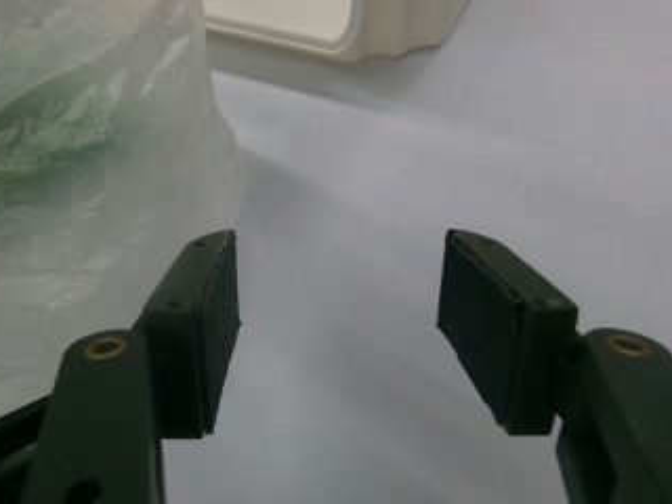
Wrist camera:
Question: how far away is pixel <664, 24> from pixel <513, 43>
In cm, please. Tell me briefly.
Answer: Looks like 6.5 cm.

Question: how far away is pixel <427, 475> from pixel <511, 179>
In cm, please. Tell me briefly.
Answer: Looks like 11.2 cm.

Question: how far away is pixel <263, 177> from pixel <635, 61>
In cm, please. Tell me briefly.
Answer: Looks like 16.9 cm.

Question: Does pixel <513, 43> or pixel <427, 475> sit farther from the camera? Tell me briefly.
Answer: I'd go with pixel <513, 43>.

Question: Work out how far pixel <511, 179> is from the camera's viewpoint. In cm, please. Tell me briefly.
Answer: Maybe 17.9 cm.

